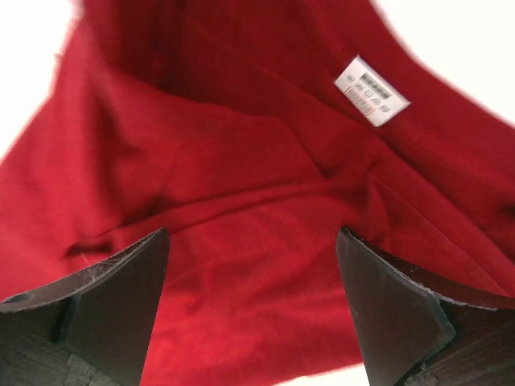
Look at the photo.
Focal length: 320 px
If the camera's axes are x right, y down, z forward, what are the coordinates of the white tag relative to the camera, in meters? (0.047, -0.036, 0.121)
